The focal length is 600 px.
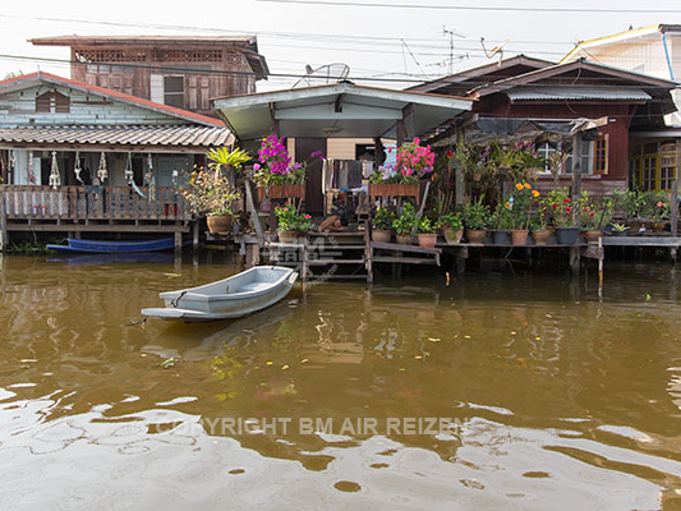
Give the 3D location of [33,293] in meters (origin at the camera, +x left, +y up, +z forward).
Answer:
(5.63, -0.69, 10.72)

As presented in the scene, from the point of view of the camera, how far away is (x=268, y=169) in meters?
12.1

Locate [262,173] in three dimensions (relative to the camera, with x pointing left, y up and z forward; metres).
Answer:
(1.57, 1.65, 11.99)

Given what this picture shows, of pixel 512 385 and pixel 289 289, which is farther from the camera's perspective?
pixel 289 289

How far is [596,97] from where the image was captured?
55.9 feet

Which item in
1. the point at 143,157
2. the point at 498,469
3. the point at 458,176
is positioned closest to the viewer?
the point at 498,469

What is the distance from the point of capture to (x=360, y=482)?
407 cm

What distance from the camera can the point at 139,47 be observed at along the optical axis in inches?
895

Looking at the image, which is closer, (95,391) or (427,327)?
(95,391)

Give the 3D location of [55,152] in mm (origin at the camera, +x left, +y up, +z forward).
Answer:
(8798, 3177, 18074)

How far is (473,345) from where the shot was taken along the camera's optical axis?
762 centimetres

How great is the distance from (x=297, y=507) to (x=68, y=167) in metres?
18.4

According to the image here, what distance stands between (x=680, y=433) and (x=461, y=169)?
27.3 ft

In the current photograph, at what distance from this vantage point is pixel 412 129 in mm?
12730

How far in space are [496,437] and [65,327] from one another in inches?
235

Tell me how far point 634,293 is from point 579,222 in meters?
1.82

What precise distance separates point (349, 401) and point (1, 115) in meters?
18.4

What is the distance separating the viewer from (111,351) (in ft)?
22.7

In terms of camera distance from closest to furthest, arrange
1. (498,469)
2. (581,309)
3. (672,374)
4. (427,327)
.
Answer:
(498,469)
(672,374)
(427,327)
(581,309)

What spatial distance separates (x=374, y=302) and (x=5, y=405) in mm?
6390

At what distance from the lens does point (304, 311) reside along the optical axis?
31.4 ft

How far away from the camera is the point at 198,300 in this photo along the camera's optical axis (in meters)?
7.60
